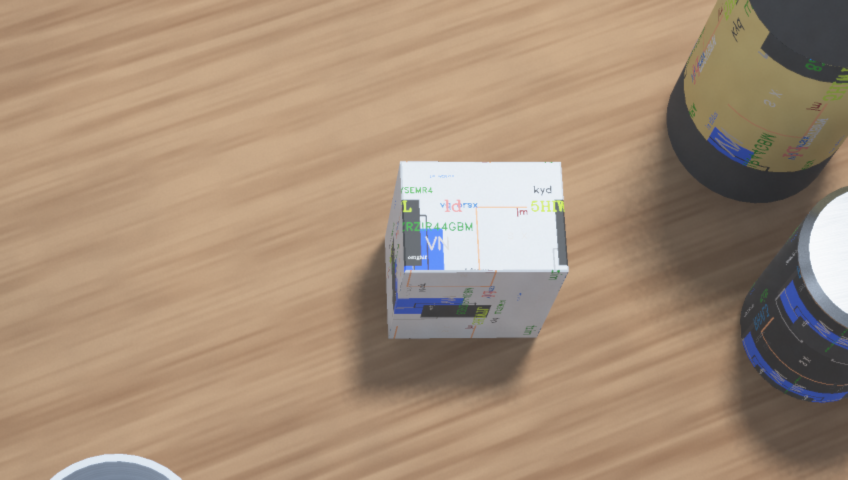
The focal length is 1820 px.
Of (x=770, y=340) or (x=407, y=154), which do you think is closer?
(x=770, y=340)

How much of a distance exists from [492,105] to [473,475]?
0.641 feet

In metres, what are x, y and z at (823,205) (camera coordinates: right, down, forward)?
(0.179, -0.015, 0.817)

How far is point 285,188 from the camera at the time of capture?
913 mm

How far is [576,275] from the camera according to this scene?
91.1cm

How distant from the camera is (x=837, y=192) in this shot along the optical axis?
821 millimetres

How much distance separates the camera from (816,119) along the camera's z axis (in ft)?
2.755

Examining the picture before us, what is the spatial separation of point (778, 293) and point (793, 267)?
27 mm

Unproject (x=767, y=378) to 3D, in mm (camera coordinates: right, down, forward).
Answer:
(168, 68, 892)

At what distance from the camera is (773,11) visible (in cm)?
78.1

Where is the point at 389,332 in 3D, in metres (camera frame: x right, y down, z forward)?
(-0.017, 0.045, 0.881)

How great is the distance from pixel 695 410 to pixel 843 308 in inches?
4.67

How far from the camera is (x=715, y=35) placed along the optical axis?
84.9cm

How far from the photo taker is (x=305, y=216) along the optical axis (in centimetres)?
90.8

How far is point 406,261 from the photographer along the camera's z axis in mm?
803

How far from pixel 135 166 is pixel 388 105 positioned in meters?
0.132

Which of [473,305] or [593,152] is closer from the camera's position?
[473,305]

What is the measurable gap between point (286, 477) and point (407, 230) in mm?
140

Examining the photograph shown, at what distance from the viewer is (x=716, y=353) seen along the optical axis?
90.3 centimetres

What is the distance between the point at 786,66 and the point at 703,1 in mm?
178
